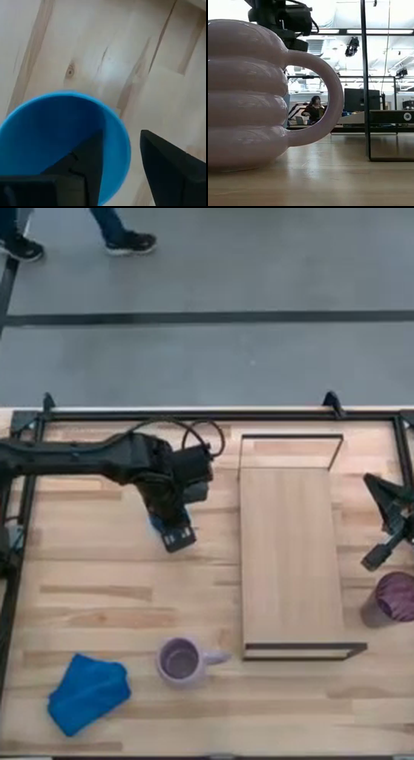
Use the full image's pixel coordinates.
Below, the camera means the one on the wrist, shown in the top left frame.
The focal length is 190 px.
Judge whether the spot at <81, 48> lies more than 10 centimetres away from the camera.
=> Yes
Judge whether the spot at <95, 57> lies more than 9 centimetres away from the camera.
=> Yes
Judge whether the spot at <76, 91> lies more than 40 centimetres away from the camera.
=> No
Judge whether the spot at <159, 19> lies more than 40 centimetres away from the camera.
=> No
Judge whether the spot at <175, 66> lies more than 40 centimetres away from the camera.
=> No
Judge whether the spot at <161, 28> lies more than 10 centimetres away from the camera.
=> Yes
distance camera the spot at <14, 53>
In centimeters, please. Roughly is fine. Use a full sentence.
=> The image puts the spot at <14, 53> at a depth of 19 centimetres.
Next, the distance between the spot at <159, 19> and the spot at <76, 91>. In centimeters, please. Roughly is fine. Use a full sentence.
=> The Euclidean distance from the spot at <159, 19> to the spot at <76, 91> measures 12 centimetres.
